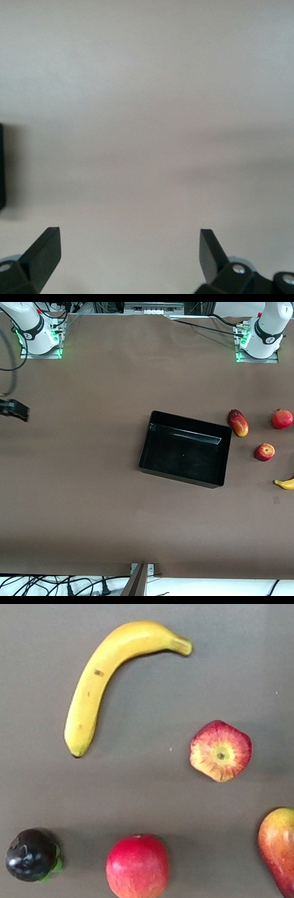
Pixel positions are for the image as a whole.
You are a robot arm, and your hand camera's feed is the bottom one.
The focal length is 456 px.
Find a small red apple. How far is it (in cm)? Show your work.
Position in the image: (222, 751)
Edges: (193, 737), (246, 766)
Apparent size = √((246 − 193)² + (766 − 737)²) = 60 px
Actual size ≈ 6.5 cm
Depth = focal length × actual size / apparent size = 456 × 6.5 / 60 = 49.4 cm
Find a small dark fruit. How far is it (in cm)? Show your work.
Position in the image: (32, 856)
Edges: (6, 855), (62, 855)
Apparent size = 62 − 6 = 56 px
Actual size ≈ 6.8 cm
Depth = focal length × actual size / apparent size = 456 × 6.8 / 56 = 55.4 cm
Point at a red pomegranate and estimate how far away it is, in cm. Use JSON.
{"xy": [137, 869], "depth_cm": 51.1}
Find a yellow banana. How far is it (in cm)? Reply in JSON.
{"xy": [104, 676], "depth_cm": 51.2}
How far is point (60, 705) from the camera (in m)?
0.553
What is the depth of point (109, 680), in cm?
52.1
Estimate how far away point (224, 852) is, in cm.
57.7
